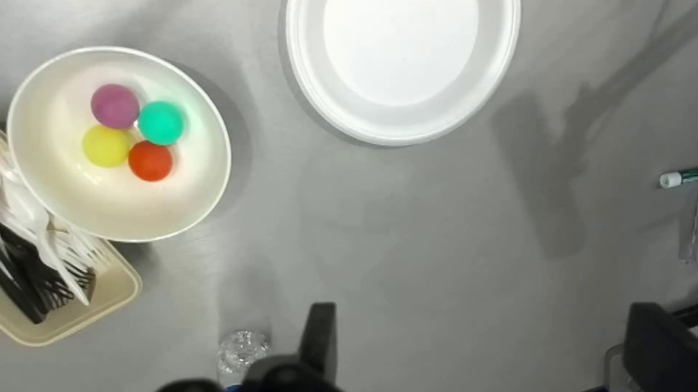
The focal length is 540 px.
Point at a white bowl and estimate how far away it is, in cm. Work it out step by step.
Position in the image: (126, 209)
Edge pixels: (77, 226), (161, 59)
Size in the image = √((161 − 77)² + (226 − 59)²) = 187 px
True size ≈ 17.2 cm
Distance from the camera = focal length × true size / size in the image = 540 × 17.2 / 187 = 49.7 cm
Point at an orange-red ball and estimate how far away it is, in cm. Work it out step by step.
Position in the image: (149, 156)
Edge pixels: (144, 180), (155, 144)
Size in the image = √((155 − 144)² + (180 − 144)²) = 38 px
True size ≈ 3.5 cm
Distance from the camera = focal length × true size / size in the image = 540 × 3.5 / 38 = 49.7 cm
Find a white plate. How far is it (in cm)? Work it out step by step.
Position in the image: (399, 50)
Edge pixels: (292, 66), (507, 66)
Size in the image = 507 − 292 = 215 px
True size ≈ 21.3 cm
Distance from the camera = focal length × true size / size in the image = 540 × 21.3 / 215 = 53.5 cm
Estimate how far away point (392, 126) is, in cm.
55.4
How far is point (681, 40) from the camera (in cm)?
58.4
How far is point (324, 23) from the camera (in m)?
0.502
